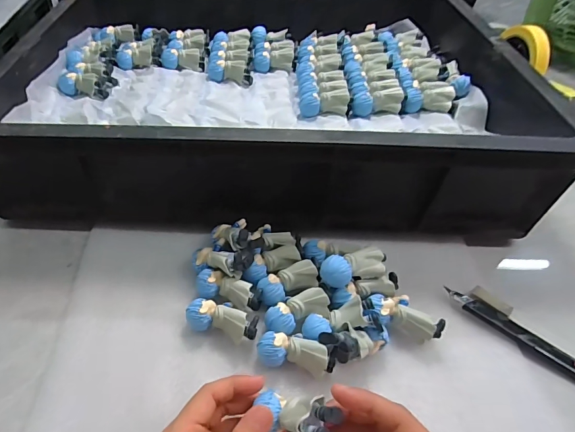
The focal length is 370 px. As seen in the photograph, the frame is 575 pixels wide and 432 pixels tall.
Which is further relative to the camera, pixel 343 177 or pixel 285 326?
pixel 343 177

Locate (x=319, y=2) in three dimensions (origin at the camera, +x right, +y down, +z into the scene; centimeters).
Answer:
(4.3, -33.0, 61.5)

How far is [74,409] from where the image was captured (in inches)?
10.32

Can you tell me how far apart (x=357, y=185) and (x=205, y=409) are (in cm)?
28.2

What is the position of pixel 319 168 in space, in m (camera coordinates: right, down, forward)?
(0.032, -0.051, 0.426)

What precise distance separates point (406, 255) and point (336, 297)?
0.109 metres

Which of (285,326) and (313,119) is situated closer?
(285,326)

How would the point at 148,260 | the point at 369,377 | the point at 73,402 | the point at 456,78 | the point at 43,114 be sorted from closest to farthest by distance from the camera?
the point at 73,402
the point at 369,377
the point at 148,260
the point at 43,114
the point at 456,78

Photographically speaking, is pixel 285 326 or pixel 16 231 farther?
pixel 16 231

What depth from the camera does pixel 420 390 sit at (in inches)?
12.49

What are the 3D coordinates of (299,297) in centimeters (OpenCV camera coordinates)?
(0.8, 7.3, 32.8)

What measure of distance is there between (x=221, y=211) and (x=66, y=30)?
359mm

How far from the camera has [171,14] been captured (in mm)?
591

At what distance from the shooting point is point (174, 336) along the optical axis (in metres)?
0.317

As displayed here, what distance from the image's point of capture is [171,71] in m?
0.522

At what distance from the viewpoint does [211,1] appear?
588mm

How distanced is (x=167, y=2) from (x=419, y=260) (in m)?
0.530

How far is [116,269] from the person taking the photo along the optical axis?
1.152 ft

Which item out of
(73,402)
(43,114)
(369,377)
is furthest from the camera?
(43,114)

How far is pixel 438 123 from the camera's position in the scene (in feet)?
1.584

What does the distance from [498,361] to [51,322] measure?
15.50 inches

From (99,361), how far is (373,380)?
23.3cm

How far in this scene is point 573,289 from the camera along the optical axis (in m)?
0.410
